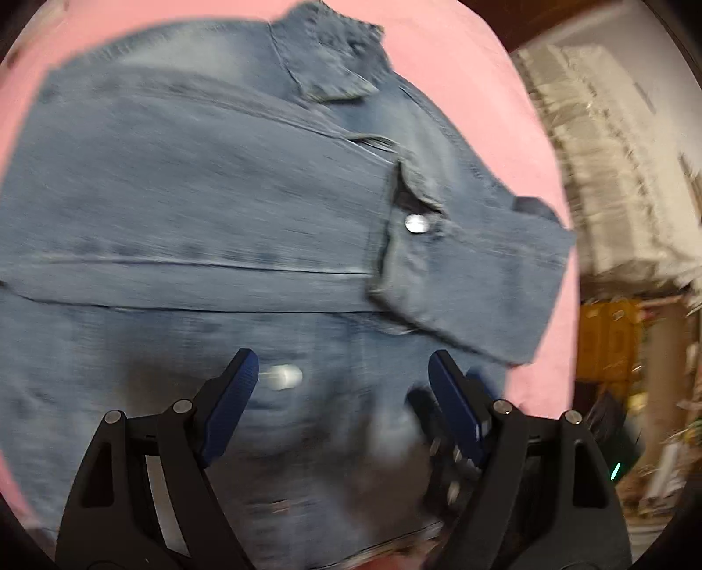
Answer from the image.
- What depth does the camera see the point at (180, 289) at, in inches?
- 6.3 inches
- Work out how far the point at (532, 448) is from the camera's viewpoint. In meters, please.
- 0.061 meters
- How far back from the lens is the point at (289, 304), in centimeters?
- 19.7 centimeters
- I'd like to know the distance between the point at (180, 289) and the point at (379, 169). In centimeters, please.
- 19.4 centimeters
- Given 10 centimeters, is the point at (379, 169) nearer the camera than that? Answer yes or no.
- No
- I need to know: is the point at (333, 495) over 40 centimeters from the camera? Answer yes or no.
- No
